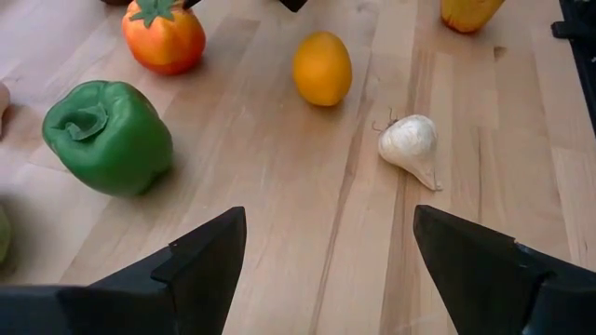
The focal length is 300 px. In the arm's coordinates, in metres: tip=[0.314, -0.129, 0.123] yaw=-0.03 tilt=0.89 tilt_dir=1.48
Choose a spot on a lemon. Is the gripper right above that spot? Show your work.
Lemon: pixel (321, 66)
Spot straight below the gripper: (302, 288)
Offset right in the picture: about 0.014 m
Offset up in the picture: about 0.178 m
Picture right, in the arm's axes = (cos(yaw), sin(yaw)) = (cos(-0.03), sin(-0.03)) = (1.000, -0.030)
Picture up, in the arm's axes = (-sin(yaw), cos(yaw)) = (0.030, 1.000)
Move = offset right * picture right + offset up * picture up = 0.014 * (1.000, -0.030) + 0.178 * (0.030, 1.000) = (0.019, 0.178) m
Goal = tip + move = (0.314, -0.129) + (0.019, 0.178) = (0.333, 0.049) m
Distance to move = sqrt(0.019^2 + 0.178^2) = 0.179 m
Lined up (within 0.02 m)? 0.179 >= 0.02, so no
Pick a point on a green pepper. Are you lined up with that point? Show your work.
Green pepper: pixel (104, 129)
Spot straight below the gripper: (302, 288)
Offset right in the picture: about -0.137 m
Offset up in the picture: about 0.086 m
Picture right, in the arm's axes = (cos(yaw), sin(yaw)) = (cos(-0.03), sin(-0.03)) = (1.000, -0.030)
Picture up, in the arm's axes = (-sin(yaw), cos(yaw)) = (0.030, 1.000)
Move = offset right * picture right + offset up * picture up = -0.137 * (1.000, -0.030) + 0.086 * (0.030, 1.000) = (-0.134, 0.090) m
Goal = tip + move = (0.314, -0.129) + (-0.134, 0.090) = (0.180, -0.039) m
Distance to move = sqrt((-0.134)^2 + 0.090^2) = 0.161 m
Lined up (within 0.02 m)? 0.161 >= 0.02, so no
